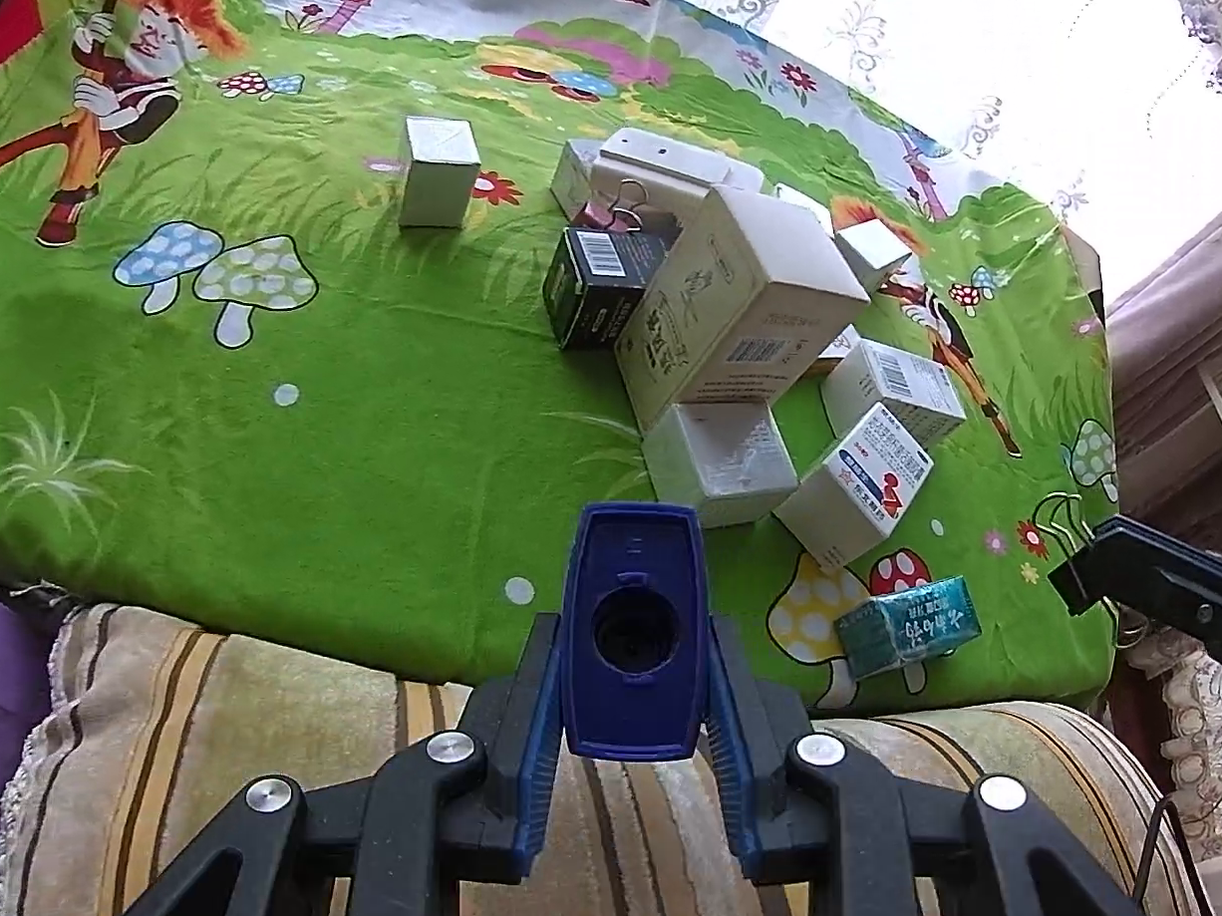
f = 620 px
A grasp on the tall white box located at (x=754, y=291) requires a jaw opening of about 68mm.
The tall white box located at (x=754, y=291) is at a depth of 184mm.
